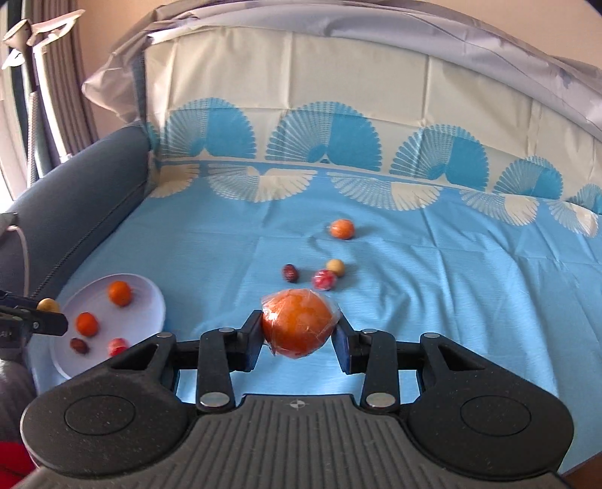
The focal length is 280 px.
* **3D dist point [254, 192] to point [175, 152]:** 264 mm
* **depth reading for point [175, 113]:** 614 mm
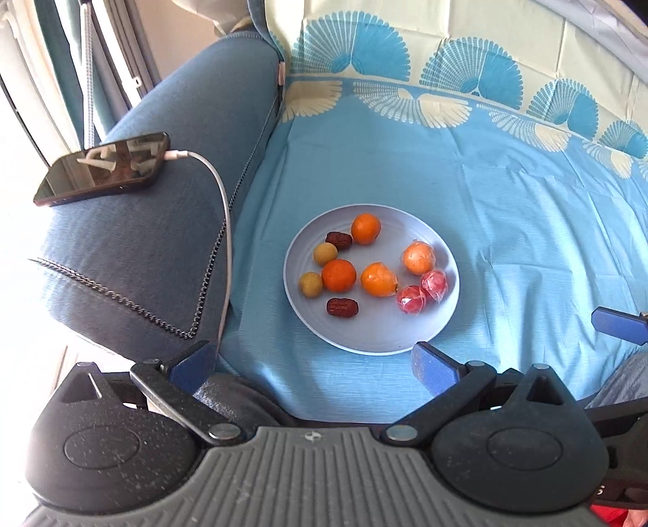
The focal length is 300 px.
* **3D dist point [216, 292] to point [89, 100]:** 587 mm
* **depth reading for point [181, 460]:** 48 mm
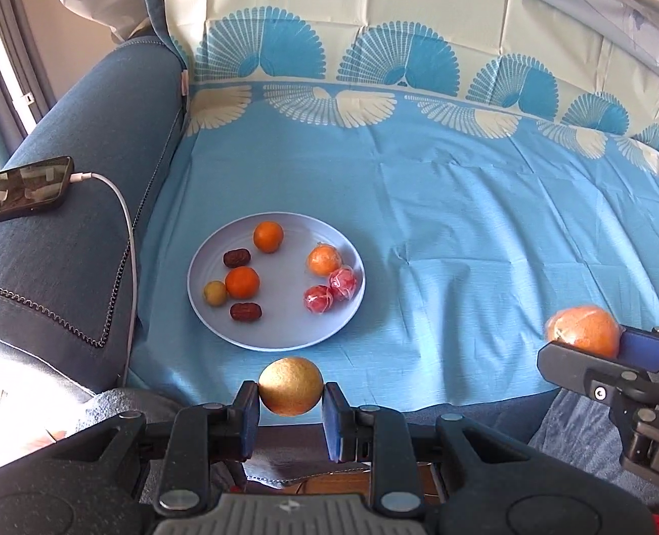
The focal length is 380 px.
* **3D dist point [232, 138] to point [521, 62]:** 687 mm
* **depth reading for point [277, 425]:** 346 mm
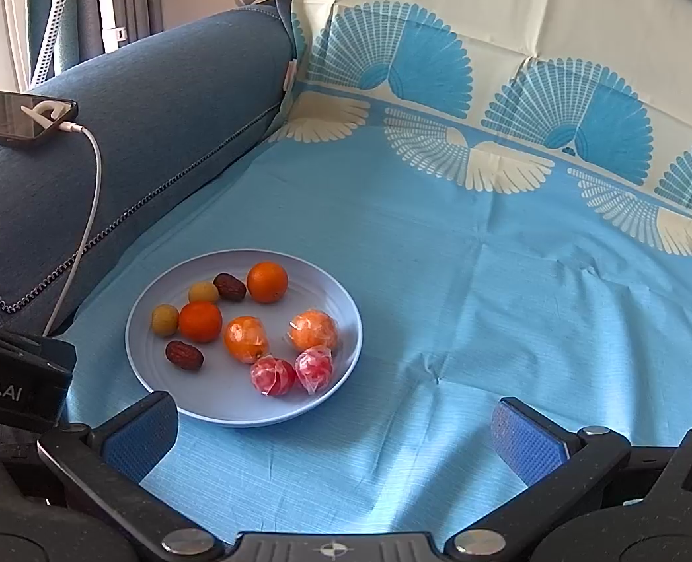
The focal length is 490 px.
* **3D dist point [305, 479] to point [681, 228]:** 654 mm
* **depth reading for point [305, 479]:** 337 mm
